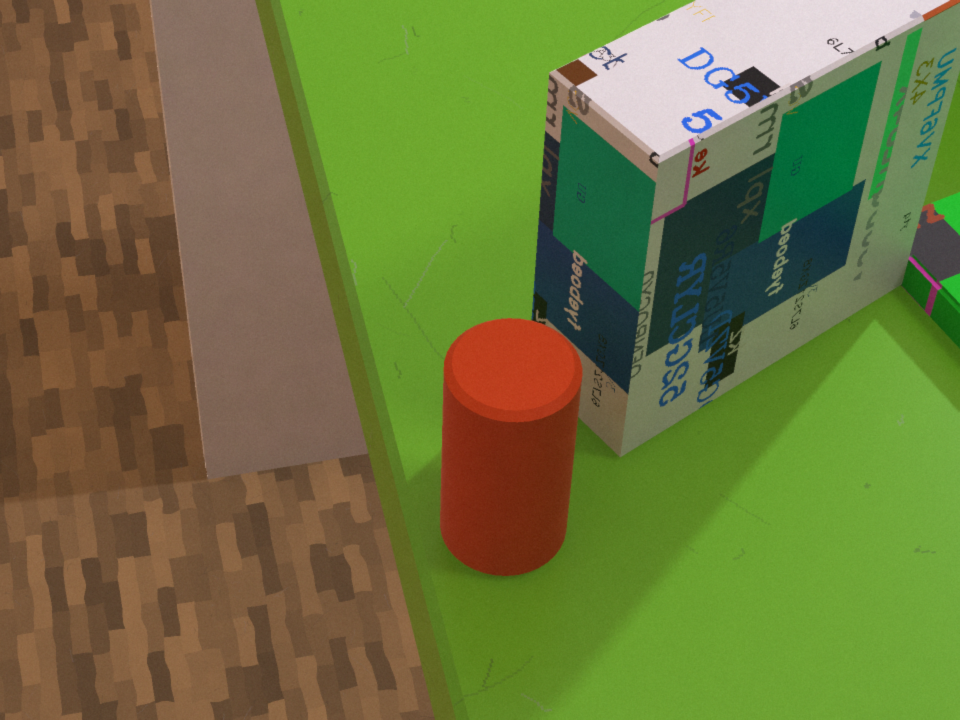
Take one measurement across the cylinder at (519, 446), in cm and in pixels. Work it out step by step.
Actual span ~ 2.4 cm
Edge pixels: (442, 445), (574, 448)
Span in pixels = sqrt((574 - 442)**2 + (448 - 445)**2) = 132 px
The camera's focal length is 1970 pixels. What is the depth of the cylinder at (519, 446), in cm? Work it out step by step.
Depth = focal length * actual span / span in pixels = 1970 * 2.4 / 132 = 35.8 cm
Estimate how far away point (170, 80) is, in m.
1.02
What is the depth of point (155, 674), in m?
1.17
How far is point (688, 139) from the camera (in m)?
0.34
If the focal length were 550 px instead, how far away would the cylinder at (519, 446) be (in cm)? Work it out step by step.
Depth = focal length * actual span / span in pixels = 550 * 2.4 / 132 = 10.0 cm
